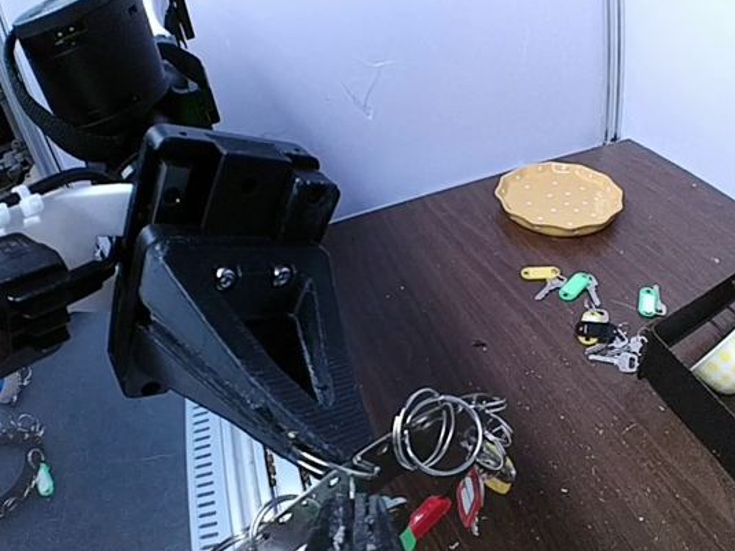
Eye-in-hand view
Question: Depth estimate for the spot at [410, 150], please. Answer in meters. Digits only.
Answer: 0.775

Question: If you measured straight from the spot at [30, 272] to the spot at [298, 487] with a ruler, what would you get (meters)? Digits only.
Answer: 0.341

Question: Determine the distance from the spot at [577, 522] to the spot at [360, 474]. Answer in meters. Digits only.
Answer: 0.304

